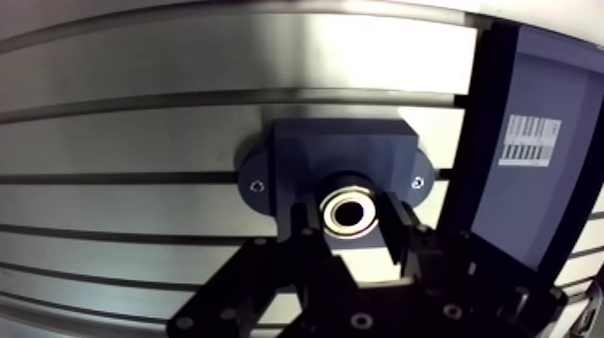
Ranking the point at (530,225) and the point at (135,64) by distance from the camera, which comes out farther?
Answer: point at (530,225)
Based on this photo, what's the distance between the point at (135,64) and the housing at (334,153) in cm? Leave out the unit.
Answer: 11.9
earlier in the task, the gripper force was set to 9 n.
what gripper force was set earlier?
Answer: the gripper force was set to 9 n.
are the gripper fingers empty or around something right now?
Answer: around a metal ring
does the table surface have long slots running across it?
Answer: yes, several dark slots run across the metal surface.
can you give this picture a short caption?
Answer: a robot gripper lines up a shiny metal ring with a dark block on a slotted metal surface.
